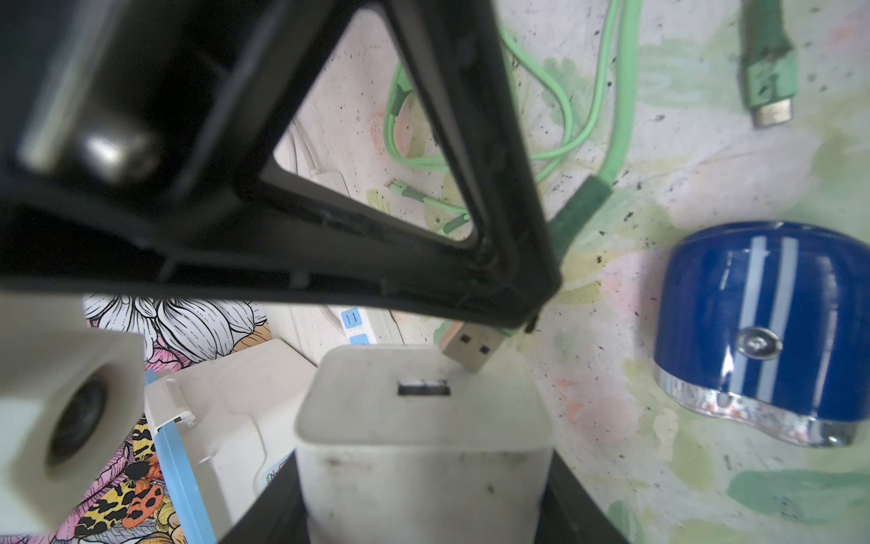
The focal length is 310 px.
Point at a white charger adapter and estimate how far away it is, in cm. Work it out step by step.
Pixel: (424, 425)
Endpoints: (298, 441), (553, 441)
Apparent size = 553 - 298 = 255 px
Actual size ≈ 5.2 cm
Depth = focal length × actual size / apparent size = 310 × 5.2 / 255 = 6.3 cm
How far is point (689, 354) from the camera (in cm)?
11.5
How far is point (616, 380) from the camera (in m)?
0.166
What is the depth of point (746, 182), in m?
0.117
